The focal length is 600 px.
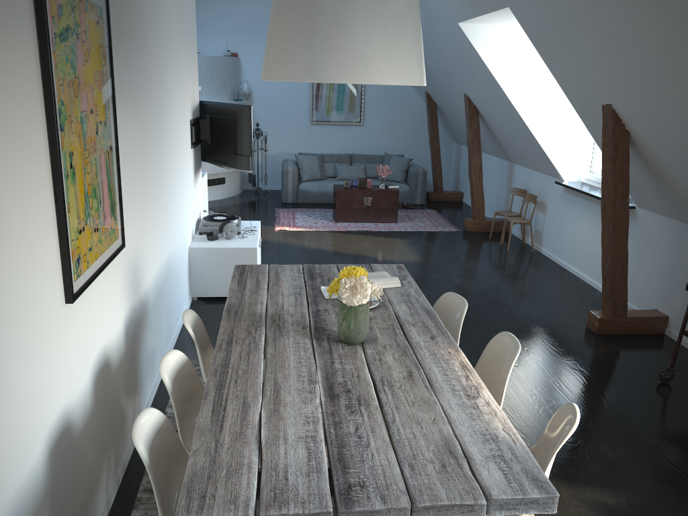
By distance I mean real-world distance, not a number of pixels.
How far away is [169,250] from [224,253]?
3.25 ft

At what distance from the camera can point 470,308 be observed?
18.0 feet

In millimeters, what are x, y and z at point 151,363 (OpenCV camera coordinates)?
(-1212, 666, 3751)

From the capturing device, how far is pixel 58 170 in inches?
82.5

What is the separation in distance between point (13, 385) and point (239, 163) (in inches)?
162

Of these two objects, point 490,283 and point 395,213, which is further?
point 395,213

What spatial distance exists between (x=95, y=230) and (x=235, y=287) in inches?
43.4

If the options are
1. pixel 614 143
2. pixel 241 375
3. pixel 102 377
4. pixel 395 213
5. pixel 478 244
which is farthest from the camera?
pixel 395 213

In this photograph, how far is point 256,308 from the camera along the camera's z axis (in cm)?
318

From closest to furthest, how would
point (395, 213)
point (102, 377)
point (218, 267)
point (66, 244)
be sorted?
point (66, 244)
point (102, 377)
point (218, 267)
point (395, 213)

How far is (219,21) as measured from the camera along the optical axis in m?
10.2

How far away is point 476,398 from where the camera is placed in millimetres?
2334

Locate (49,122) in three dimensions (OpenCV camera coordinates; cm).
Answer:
(-101, -47, 205)

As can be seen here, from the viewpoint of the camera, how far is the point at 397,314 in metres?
3.17

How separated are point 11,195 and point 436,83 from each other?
26.2ft

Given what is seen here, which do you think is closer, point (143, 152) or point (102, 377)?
point (102, 377)

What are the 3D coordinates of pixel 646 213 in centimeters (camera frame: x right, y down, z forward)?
(270, -40, 531)

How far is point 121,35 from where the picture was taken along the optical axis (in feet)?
9.98

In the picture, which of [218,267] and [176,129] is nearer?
[176,129]

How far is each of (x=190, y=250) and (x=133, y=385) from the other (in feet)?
7.13

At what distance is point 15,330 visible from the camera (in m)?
1.81

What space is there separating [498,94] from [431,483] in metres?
5.68

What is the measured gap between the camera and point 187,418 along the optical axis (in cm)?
265
